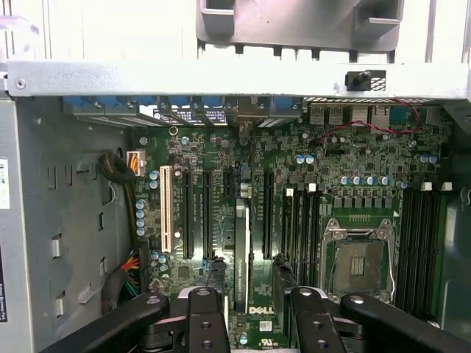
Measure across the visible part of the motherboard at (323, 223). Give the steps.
Actual span ≈ 31.1 cm
Opposite edges: (145, 243), (444, 210)
Span in the image = √((444 - 145)² + (243 - 210)²) = 301 px
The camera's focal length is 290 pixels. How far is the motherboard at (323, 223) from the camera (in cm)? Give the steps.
Distance = focal length × actual span / span in the image = 290 × 31.1 / 301 = 30.0 cm
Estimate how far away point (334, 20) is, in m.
0.292
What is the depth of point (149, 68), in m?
0.138
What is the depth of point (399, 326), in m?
0.084
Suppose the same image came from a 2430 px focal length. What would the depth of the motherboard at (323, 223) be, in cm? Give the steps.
Distance = focal length × actual span / span in the image = 2430 × 31.1 / 301 = 251.1 cm
